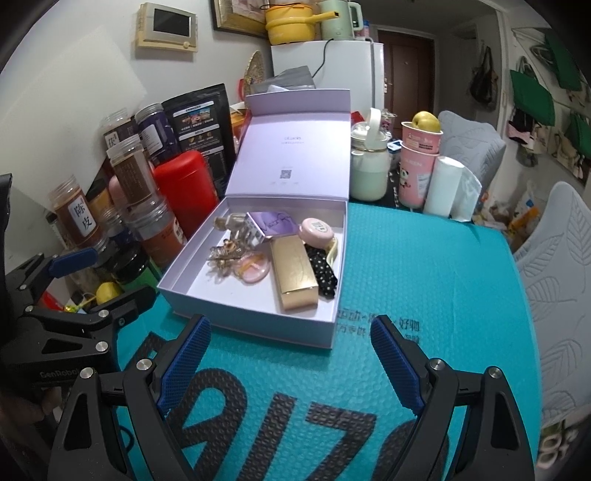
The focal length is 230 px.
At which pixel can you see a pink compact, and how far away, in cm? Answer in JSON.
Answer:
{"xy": [317, 229], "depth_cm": 31.3}

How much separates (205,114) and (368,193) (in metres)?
0.371

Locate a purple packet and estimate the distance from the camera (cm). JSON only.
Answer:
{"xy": [275, 222], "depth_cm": 34.7}

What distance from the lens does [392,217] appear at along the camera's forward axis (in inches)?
15.41

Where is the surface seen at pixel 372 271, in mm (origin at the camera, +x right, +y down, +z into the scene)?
(118, 28, 315)

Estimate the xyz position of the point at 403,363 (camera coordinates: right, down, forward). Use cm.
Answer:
(4.5, 4.4, 7.5)

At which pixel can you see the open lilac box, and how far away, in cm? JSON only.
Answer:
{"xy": [259, 326], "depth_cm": 24.0}

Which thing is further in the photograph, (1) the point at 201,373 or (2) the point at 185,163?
(2) the point at 185,163

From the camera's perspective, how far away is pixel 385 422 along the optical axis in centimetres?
16.8

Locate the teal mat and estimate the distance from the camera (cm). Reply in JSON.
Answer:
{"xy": [425, 266], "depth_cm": 30.7}

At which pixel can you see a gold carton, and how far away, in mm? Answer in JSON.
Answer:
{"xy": [294, 274], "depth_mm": 272}

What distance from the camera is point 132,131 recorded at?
0.972ft

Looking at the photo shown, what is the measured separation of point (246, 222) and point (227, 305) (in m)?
0.141

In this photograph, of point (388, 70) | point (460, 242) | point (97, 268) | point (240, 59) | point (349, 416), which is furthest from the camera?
point (388, 70)

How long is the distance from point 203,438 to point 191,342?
179mm

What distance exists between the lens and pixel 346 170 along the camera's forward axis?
0.366 meters

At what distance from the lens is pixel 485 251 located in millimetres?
304

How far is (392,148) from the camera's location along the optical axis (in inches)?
21.14

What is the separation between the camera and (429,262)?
31.0 cm

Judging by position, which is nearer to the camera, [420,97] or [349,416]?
[349,416]

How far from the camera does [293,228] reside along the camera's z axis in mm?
364

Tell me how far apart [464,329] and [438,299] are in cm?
5.9
